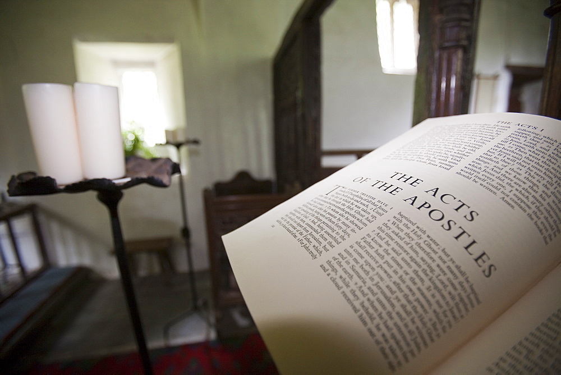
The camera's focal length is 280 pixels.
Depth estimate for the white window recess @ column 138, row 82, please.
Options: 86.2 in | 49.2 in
86.2 in
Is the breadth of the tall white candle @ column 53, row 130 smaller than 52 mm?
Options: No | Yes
No
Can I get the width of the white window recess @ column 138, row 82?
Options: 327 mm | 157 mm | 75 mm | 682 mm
682 mm
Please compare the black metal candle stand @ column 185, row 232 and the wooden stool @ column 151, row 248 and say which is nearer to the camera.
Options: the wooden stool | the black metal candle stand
the black metal candle stand
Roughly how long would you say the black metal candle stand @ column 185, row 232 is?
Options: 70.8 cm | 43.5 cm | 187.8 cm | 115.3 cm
115.3 cm
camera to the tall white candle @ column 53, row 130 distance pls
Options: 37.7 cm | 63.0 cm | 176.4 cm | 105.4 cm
63.0 cm
